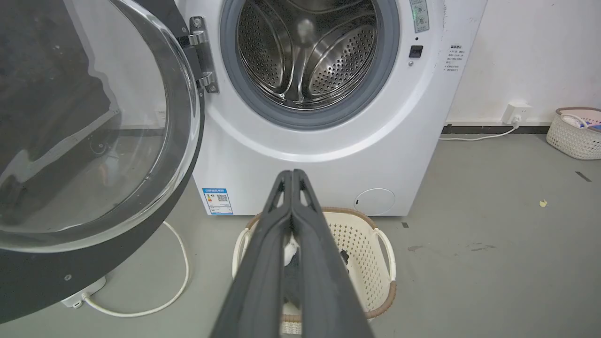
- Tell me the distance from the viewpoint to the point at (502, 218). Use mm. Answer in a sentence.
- That's 696 millimeters.
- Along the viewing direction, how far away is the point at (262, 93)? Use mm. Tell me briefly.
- Depth: 522 millimeters.
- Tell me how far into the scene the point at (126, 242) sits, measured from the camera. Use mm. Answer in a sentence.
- The point at (126, 242) sits about 342 millimeters away.
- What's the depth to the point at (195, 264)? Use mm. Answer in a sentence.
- The camera is 602 millimeters from the point at (195, 264).
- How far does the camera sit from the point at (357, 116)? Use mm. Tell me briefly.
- 513 millimeters, roughly.
